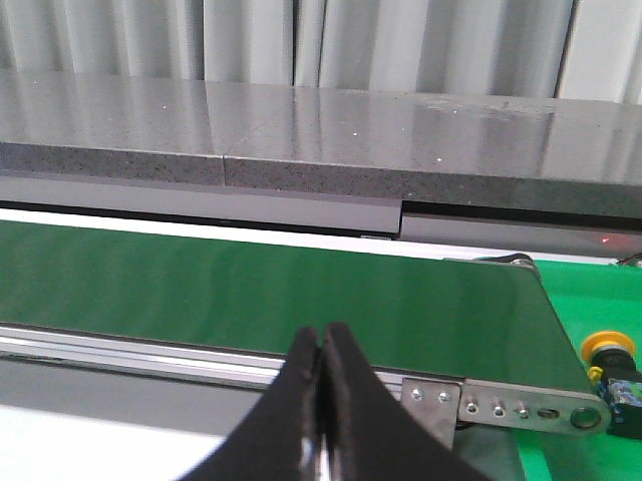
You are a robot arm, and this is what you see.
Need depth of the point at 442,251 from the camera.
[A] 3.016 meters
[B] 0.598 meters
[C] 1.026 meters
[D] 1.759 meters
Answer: B
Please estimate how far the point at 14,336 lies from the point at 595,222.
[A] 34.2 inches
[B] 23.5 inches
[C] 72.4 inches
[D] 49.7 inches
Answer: B
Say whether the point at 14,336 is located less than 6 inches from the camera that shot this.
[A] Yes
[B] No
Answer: B
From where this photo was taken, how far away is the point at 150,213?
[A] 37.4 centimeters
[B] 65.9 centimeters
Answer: B
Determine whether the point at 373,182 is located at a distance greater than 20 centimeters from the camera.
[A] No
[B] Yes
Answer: B
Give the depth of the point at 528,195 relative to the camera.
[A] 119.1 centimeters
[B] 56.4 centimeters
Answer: B
